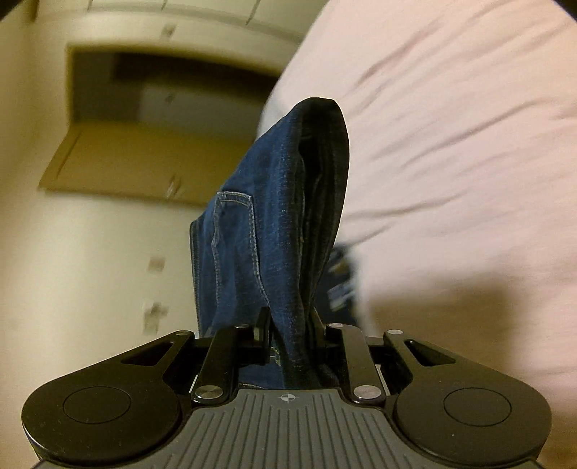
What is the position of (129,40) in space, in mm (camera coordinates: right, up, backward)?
(-990, 1334, -1126)

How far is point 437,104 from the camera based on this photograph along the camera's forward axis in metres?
0.370

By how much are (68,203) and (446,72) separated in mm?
2181

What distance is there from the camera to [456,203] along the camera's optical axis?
35.0 cm

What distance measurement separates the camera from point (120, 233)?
1599 millimetres

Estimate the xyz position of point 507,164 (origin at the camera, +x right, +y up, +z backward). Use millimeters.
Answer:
(311, 115, -264)

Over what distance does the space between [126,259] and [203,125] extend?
67.37 inches

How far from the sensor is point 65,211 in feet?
4.756

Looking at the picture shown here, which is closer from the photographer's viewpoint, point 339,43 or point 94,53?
point 339,43

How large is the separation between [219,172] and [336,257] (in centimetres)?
166.9

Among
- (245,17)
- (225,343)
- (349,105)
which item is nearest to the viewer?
(225,343)

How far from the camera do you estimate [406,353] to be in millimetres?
71

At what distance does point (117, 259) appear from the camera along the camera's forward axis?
4.948ft

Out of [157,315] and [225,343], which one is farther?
[157,315]

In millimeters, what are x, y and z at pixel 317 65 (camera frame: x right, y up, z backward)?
(108, 584, -721)

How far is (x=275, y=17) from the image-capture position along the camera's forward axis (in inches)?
47.90

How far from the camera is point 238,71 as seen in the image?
219.3cm

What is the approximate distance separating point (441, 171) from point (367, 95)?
28.4 cm

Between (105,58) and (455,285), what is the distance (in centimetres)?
278.2

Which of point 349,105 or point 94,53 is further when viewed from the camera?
point 94,53

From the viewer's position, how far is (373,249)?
1.711ft

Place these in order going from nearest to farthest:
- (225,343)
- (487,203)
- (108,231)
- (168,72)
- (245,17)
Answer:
1. (225,343)
2. (487,203)
3. (245,17)
4. (108,231)
5. (168,72)

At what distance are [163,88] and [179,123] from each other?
1.427 ft
